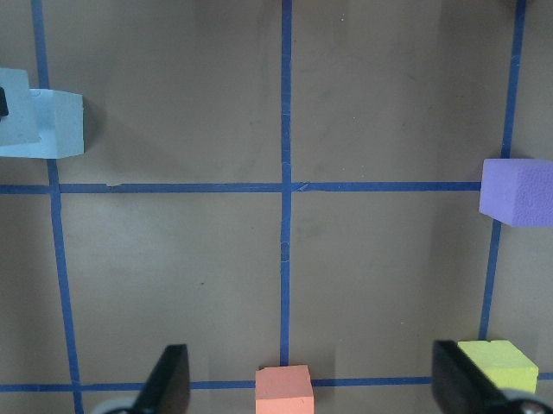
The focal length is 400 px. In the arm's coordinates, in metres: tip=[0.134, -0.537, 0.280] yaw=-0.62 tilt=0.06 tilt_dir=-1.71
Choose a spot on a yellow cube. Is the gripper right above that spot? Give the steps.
Yellow cube: pixel (498, 358)
Going straight down, the gripper lands at: (282, 222)
Error right in the image ≈ 0.234 m
Error up in the image ≈ -0.152 m
Image right, in the arm's axes = (cos(yaw), sin(yaw)) = (cos(-0.62), sin(-0.62)) = (0.814, -0.581)
Image up, in the arm's axes = (-sin(yaw), cos(yaw)) = (0.581, 0.814)
Move = error right × image right + error up × image up = 0.234 × (0.814, -0.581) + (-0.152) × (0.581, 0.814) = (0.102, -0.260) m
New position = tip + move = (0.134, -0.537) + (0.102, -0.260) = (0.236, -0.797) m
Distance to move = √(0.102² + (-0.260)²) = 0.279 m
Lined up (within 0.02 m)? 0.279 ≥ 0.02, so no
